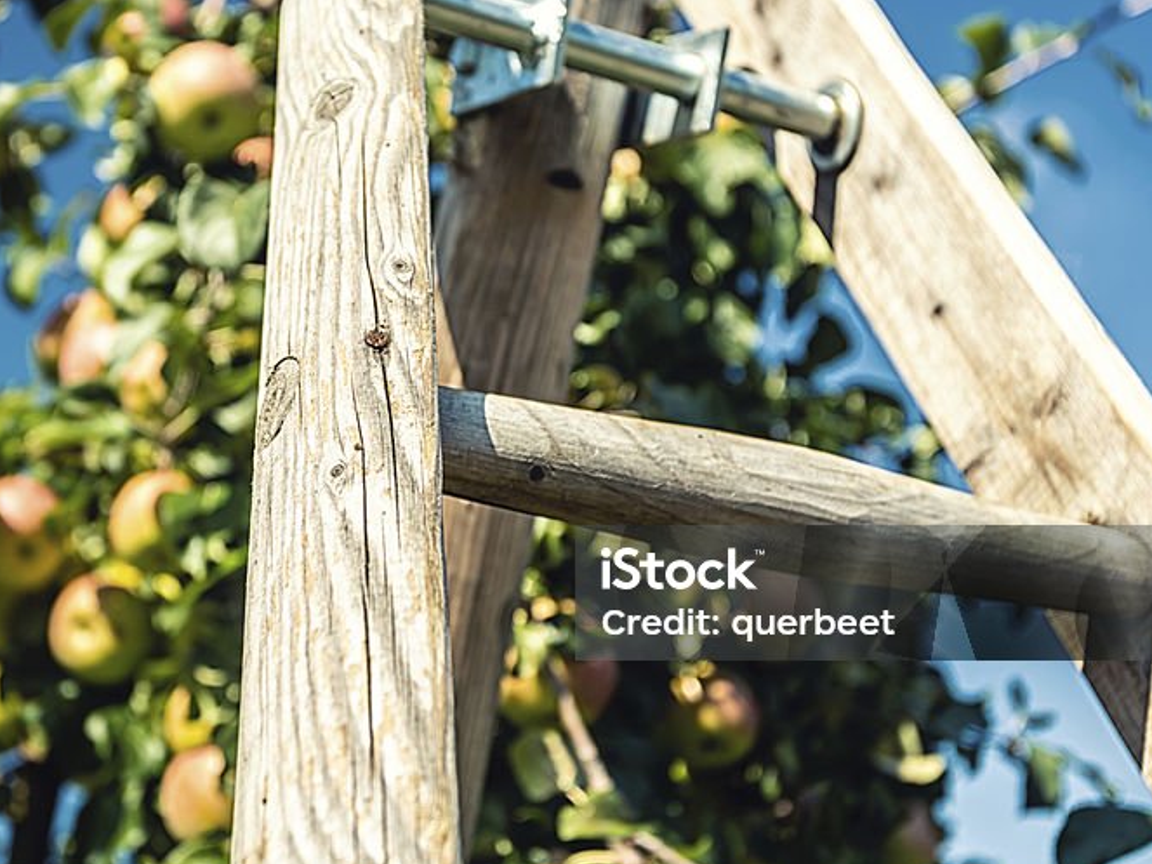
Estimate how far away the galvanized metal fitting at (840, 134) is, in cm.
112.4
